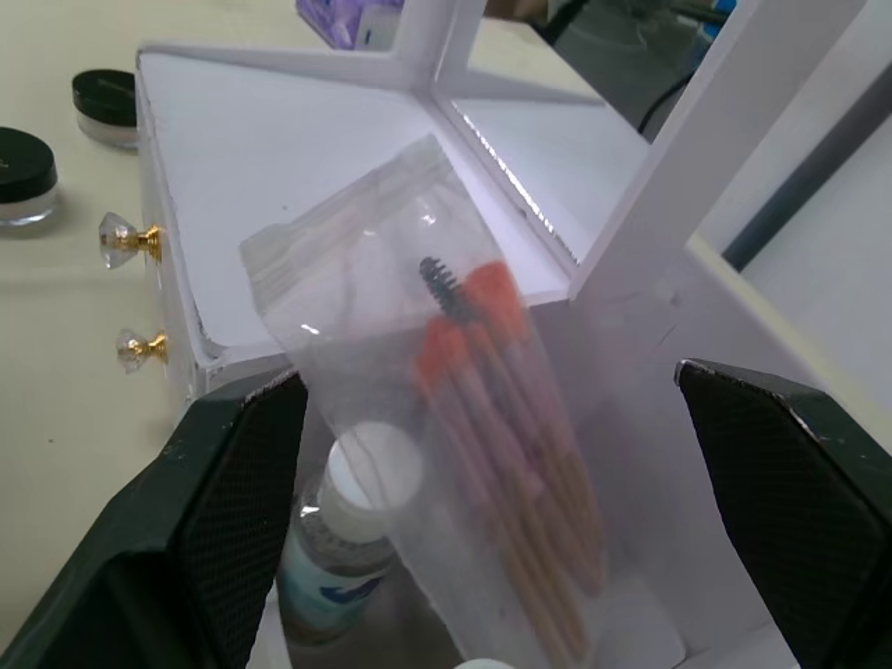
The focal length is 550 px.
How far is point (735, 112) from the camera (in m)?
0.132
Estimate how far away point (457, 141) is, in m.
0.246
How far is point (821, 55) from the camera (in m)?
0.127
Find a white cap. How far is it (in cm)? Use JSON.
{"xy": [364, 488], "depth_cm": 12.3}
